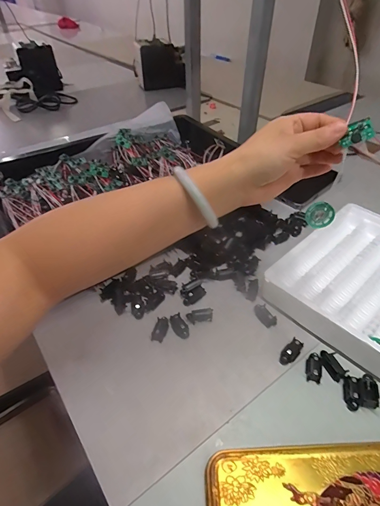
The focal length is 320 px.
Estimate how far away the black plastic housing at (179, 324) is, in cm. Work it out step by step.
Endpoints: (171, 315), (187, 338)
Actual size ≈ 3.6 cm
Size in pixels = √((187 − 171)² + (338 − 315)²) = 28 px
Distance from the camera = focal length × actual size / size in pixels = 320 × 3.6 / 28 = 41.1 cm
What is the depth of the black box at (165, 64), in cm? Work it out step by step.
Endpoints: (158, 38), (158, 90)
Actual size ≈ 19.2 cm
Size in pixels = 90 − 38 = 52 px
Distance from the camera = focal length × actual size / size in pixels = 320 × 19.2 / 52 = 118.2 cm
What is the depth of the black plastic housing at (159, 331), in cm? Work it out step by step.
Endpoints: (165, 317), (155, 341)
Actual size ≈ 3.4 cm
Size in pixels = √((165 − 155)² + (341 − 317)²) = 26 px
Distance from the camera = focal length × actual size / size in pixels = 320 × 3.4 / 26 = 41.8 cm
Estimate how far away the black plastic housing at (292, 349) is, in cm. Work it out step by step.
Endpoints: (300, 341), (280, 364)
Actual size ≈ 3.6 cm
Size in pixels = √((300 − 280)² + (364 − 341)²) = 30 px
Distance from the camera = focal length × actual size / size in pixels = 320 × 3.6 / 30 = 38.4 cm
